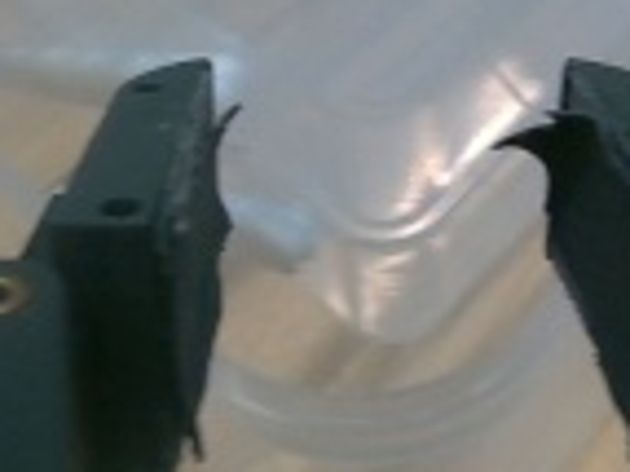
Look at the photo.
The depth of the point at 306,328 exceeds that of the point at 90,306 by nineteen centimetres.
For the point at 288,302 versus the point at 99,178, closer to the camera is the point at 99,178.
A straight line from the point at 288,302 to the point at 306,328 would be one centimetre long.
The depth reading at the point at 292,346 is twenty-six centimetres.
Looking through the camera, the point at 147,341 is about eight centimetres away.
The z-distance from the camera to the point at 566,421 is twenty-four centimetres.
